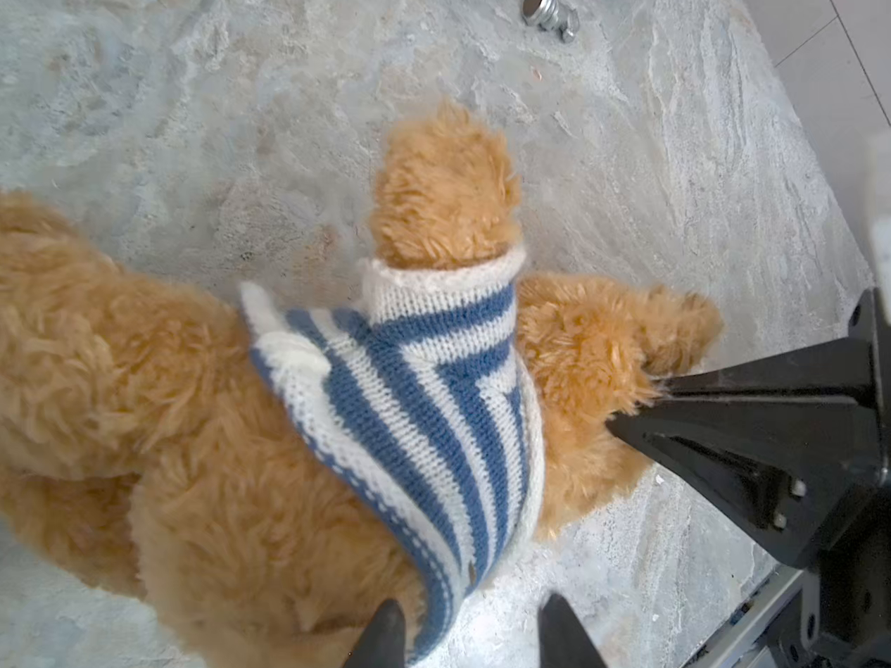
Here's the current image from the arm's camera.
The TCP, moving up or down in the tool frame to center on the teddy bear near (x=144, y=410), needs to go 0.023 m up.
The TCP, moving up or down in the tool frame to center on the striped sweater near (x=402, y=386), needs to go 0.025 m up.
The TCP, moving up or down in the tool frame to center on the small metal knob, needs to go 0.143 m up.
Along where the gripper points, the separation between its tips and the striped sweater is 0.044 m.
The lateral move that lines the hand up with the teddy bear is 0.080 m left.
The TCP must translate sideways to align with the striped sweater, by 0.016 m left.
